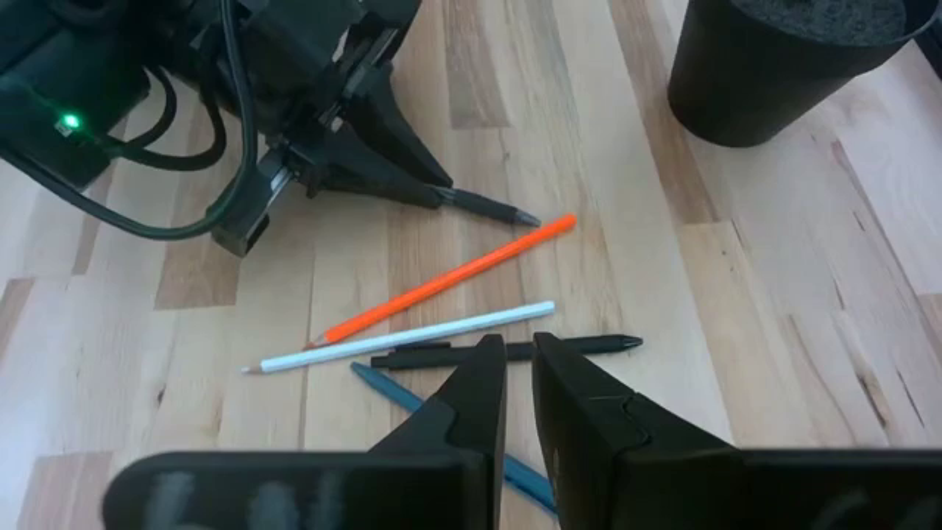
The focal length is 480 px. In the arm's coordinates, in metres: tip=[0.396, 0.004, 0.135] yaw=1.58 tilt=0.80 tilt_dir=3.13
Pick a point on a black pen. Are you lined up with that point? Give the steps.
Black pen: at (417, 355)
Going straight down, the gripper lands at: (486, 427)
Offset right in the picture ≈ -0.038 m
Offset up in the picture ≈ 0.035 m
Picture right, in the arm's axes = (cos(yaw), sin(yaw)) = (cos(1.58), sin(1.58)) = (-0.009, 1.000)
Picture up, in the arm's axes = (-sin(yaw), cos(yaw)) = (-1.000, -0.009)
Move = offset right × picture right + offset up × picture up = -0.038 × (-0.009, 1.000) + 0.035 × (-1.000, -0.009) = (-0.035, -0.038) m
Goal = tip + move = (0.396, 0.004) + (-0.035, -0.038) = (0.361, -0.034) m
Distance to move = √((-0.035)² + (-0.038)²) = 0.052 m
Lined up (within 0.02 m)? 0.052 ≥ 0.02, so no
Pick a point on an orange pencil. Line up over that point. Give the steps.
Orange pencil: at (564, 223)
Going straight down, the gripper lands at: (486, 427)
Offset right in the picture ≈ 0.048 m
Offset up in the picture ≈ 0.119 m
Picture right, in the arm's axes = (cos(yaw), sin(yaw)) = (cos(1.58), sin(1.58)) = (-0.009, 1.000)
Picture up, in the arm's axes = (-sin(yaw), cos(yaw)) = (-1.000, -0.009)
Move = offset right × picture right + offset up × picture up = 0.048 × (-0.009, 1.000) + 0.119 × (-1.000, -0.009) = (-0.119, 0.047) m
Goal = tip + move = (0.396, 0.004) + (-0.119, 0.047) = (0.277, 0.051) m
Distance to move = √((-0.119)² + 0.047²) = 0.128 m
Lined up already (within 0.02 m)? 0.128 ≥ 0.02, so no
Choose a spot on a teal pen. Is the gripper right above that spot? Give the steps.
Teal pen: at (521, 477)
Going straight down, the gripper lands at: (486, 427)
Offset right in the picture ≈ 0.017 m
Offset up in the picture ≈ -0.024 m
Picture right, in the arm's axes = (cos(yaw), sin(yaw)) = (cos(1.58), sin(1.58)) = (-0.009, 1.000)
Picture up, in the arm's axes = (-sin(yaw), cos(yaw)) = (-1.000, -0.009)
Move = offset right × picture right + offset up × picture up = 0.017 × (-0.009, 1.000) + (-0.024) × (-1.000, -0.009) = (0.024, 0.017) m
Goal = tip + move = (0.396, 0.004) + (0.024, 0.017) = (0.420, 0.021) m
Distance to move = √(0.024² + 0.017²) = 0.029 m
Lined up (within 0.02 m)? 0.029 ≥ 0.02, so no
